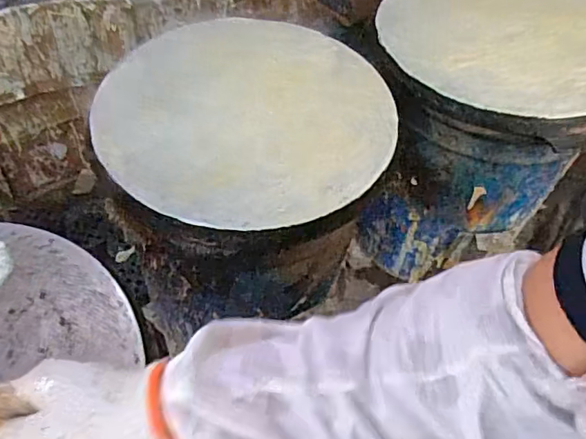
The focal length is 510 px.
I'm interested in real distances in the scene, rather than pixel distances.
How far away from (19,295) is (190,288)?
0.808 feet

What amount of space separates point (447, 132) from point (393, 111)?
133 millimetres

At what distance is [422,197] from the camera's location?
35.75 inches

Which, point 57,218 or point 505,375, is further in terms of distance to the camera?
point 57,218

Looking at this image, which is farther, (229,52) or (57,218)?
(57,218)

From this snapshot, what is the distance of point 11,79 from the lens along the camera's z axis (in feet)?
3.295

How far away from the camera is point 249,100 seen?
644mm

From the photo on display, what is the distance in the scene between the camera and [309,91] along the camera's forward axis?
2.205 feet

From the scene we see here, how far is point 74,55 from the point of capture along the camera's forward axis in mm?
1030

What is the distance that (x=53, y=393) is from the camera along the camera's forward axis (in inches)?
13.99

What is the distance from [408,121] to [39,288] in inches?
22.13

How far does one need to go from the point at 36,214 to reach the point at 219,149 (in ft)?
3.086

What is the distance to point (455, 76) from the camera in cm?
74.6

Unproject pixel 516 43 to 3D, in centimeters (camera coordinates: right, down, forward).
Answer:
(34.5, -27.4, 79.5)

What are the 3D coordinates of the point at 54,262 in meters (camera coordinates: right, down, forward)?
(-0.250, 0.045, 0.530)

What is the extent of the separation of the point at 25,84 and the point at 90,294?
0.724 meters

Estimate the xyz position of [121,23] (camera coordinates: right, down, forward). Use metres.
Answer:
(-0.348, -0.400, 0.993)

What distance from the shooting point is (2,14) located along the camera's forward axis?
0.914 m

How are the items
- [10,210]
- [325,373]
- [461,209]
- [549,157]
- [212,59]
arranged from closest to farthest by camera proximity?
1. [325,373]
2. [212,59]
3. [549,157]
4. [461,209]
5. [10,210]

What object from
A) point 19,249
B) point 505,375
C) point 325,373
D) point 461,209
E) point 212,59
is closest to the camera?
point 505,375

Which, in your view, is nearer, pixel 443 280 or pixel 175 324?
pixel 443 280

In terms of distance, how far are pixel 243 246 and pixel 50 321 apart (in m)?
0.206

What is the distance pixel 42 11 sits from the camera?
36.94 inches
